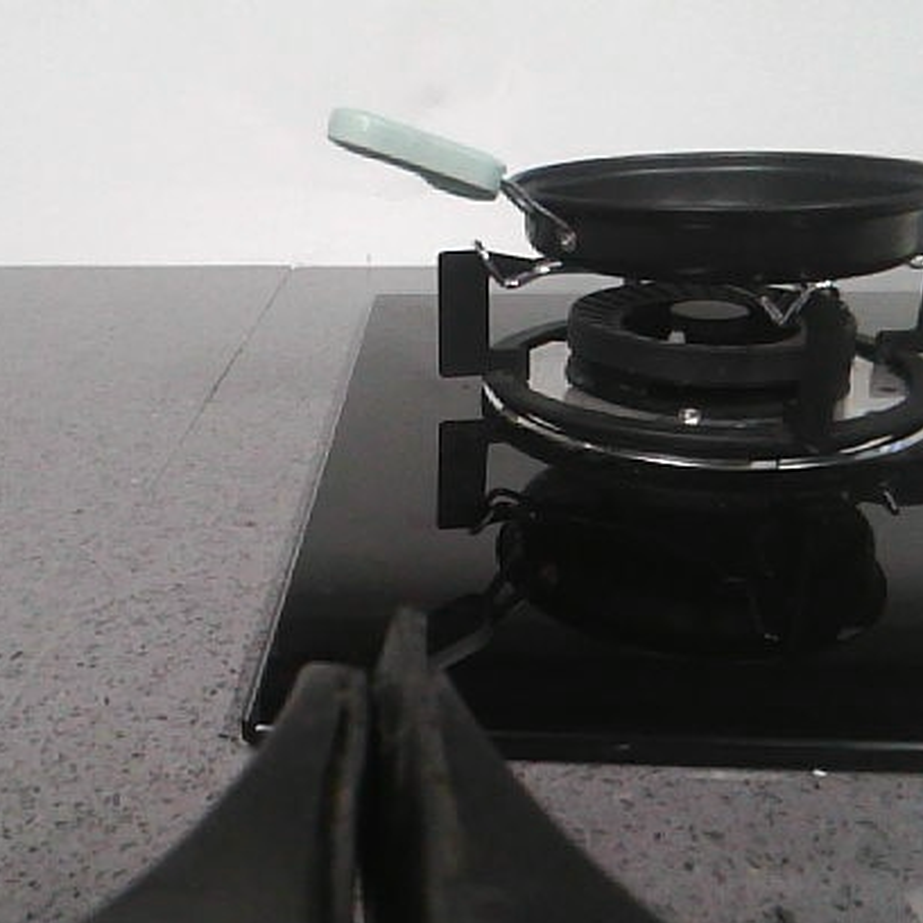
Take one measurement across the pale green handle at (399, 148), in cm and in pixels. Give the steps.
Real size ~ 6.2 cm
Opposite edges: (329, 123), (500, 184)
Size in the image = sqrt((500 - 329)**2 + (184 - 123)**2) = 182 px
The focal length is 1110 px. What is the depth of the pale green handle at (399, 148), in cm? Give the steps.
Depth = focal length * real size / size in the image = 1110 * 6.2 / 182 = 37.8 cm
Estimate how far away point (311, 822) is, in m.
0.084
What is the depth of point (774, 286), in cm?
38.2
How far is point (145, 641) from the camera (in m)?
0.297
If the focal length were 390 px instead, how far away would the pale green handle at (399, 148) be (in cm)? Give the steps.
Depth = focal length * real size / size in the image = 390 * 6.2 / 182 = 13.3 cm
